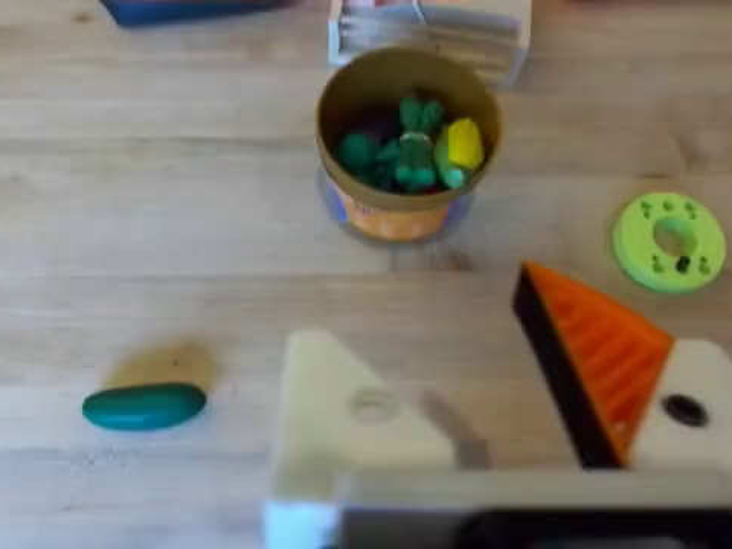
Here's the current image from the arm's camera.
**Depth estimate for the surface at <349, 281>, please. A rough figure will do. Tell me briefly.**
Depth: 47 cm.

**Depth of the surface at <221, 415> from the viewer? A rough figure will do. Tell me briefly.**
Close to 42 cm.

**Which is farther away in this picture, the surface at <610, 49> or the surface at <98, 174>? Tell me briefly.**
Looks like the surface at <610, 49>.

